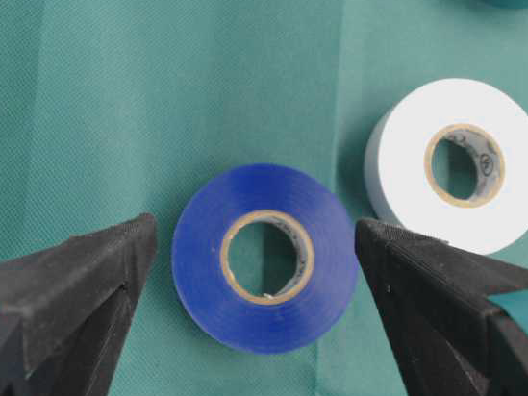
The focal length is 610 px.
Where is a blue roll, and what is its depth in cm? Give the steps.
Pixel: (267, 193)
Opposite edges: (265, 164), (265, 353)
Span in the image = 353 − 164 = 189 px
Actual span ≈ 7.0 cm
Distance = focal length × actual span ÷ span in the image = 610 × 7.0 ÷ 189 = 22.6 cm
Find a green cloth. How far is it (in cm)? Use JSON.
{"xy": [131, 88], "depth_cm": 25.0}
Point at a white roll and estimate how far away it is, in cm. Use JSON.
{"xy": [464, 111], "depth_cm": 25.3}
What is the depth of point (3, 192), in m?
0.235
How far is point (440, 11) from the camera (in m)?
0.281
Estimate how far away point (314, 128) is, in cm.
26.1
